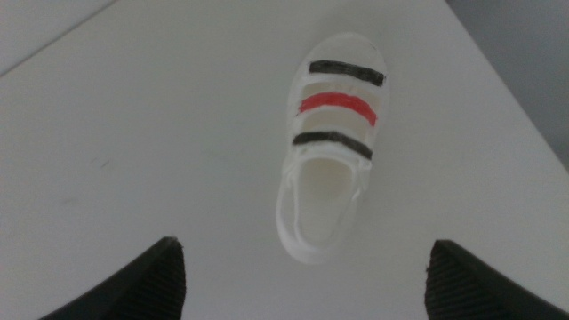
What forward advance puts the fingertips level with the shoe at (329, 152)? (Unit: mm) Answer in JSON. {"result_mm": 87}
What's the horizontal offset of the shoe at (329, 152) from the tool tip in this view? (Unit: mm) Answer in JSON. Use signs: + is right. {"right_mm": 16}
